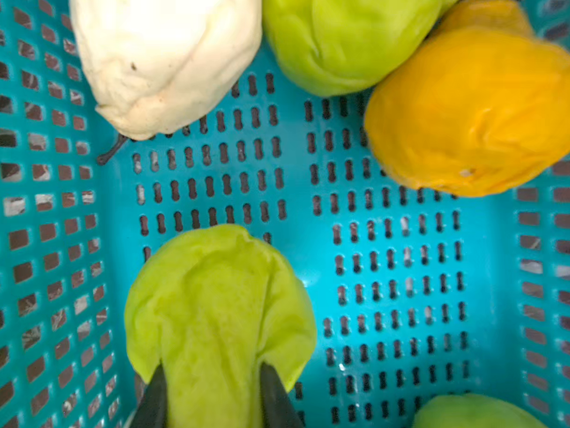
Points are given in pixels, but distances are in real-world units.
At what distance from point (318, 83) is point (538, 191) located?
0.379ft

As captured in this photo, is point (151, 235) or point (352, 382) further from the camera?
point (352, 382)

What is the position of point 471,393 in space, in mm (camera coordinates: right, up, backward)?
(90, -83, -188)

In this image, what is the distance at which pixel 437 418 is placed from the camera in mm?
174

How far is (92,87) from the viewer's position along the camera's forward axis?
10.8 centimetres

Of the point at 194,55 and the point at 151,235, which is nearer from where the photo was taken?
the point at 194,55

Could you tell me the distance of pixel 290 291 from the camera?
104mm

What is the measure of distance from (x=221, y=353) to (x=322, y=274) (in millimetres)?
103

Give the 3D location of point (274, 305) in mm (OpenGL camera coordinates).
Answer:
(-4, -25, -98)

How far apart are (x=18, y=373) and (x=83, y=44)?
102mm

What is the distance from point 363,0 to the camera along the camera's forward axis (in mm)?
108

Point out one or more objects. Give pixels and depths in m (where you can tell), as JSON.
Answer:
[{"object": "cream pear", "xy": [166, 30], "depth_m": 0.092}, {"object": "orange fruit", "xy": [477, 109], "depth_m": 0.120}, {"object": "green pear", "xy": [219, 294]}]

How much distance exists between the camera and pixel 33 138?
10.0 cm

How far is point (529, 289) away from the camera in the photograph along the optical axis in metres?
0.189

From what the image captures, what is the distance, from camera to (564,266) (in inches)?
6.87

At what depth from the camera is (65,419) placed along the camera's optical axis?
107 millimetres

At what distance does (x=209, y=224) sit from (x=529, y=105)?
0.128 m

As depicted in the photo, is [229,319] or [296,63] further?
[296,63]
